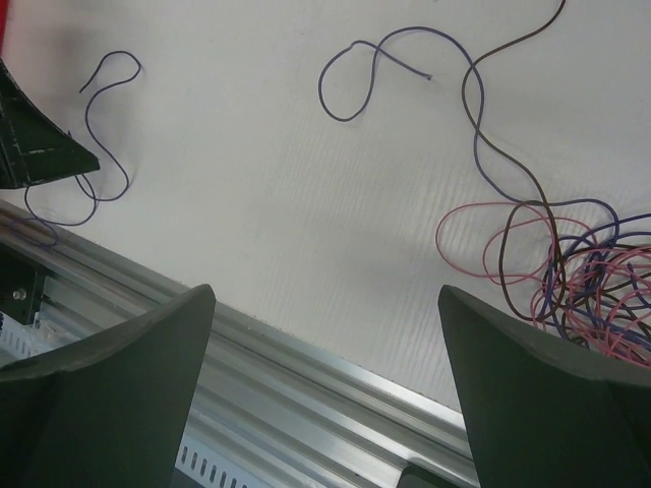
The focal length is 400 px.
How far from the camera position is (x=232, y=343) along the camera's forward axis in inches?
13.52

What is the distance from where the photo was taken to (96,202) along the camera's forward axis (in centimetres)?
39.9

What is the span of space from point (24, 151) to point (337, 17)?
259 mm

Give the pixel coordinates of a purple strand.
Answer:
(350, 76)

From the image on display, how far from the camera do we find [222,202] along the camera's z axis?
34.0 cm

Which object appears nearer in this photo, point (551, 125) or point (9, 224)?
point (551, 125)

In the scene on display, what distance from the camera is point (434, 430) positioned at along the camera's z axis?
28.3 centimetres

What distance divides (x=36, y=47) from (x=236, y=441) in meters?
0.458

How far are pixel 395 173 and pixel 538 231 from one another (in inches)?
3.96

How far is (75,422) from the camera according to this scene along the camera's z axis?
69 millimetres

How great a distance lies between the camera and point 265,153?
0.321m

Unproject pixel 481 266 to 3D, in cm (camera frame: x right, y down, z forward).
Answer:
(10.1, 1.5, 26.1)

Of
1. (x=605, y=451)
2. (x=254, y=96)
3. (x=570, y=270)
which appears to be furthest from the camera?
(x=254, y=96)

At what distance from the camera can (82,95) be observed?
15.76 inches

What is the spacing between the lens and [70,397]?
0.221 ft

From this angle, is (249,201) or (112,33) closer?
(249,201)

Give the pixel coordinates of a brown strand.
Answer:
[478, 112]

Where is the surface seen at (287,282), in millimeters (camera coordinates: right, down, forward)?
(-33, 31, 319)

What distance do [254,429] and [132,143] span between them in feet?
0.940
